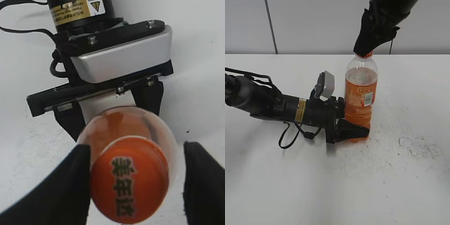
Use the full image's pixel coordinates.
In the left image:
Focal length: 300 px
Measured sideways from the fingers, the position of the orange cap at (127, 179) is 4 mm left.
